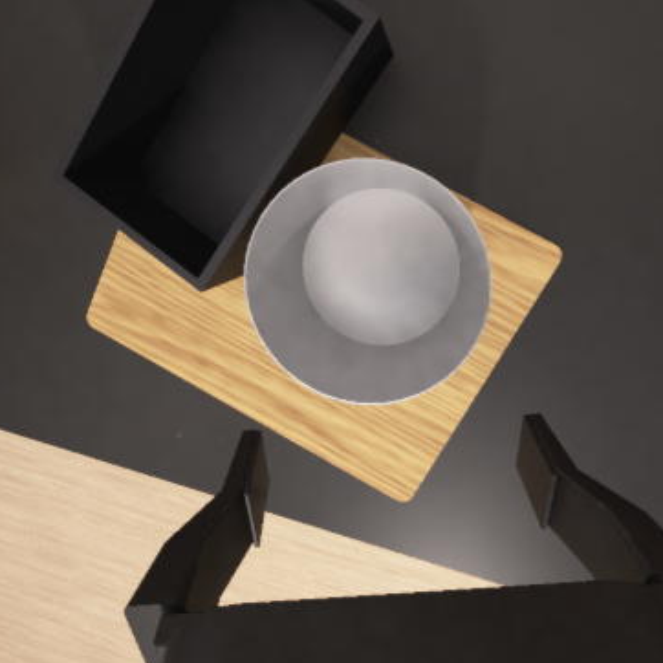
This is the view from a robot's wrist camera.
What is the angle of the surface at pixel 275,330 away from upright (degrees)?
approx. 9 degrees
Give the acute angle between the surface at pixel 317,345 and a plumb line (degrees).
approx. 12 degrees
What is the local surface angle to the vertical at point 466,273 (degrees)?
approx. 15 degrees
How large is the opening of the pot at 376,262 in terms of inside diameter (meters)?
approx. 0.141m
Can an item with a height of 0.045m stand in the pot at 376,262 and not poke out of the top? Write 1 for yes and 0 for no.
1
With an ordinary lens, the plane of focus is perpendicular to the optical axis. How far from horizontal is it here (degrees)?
approx. 20 degrees
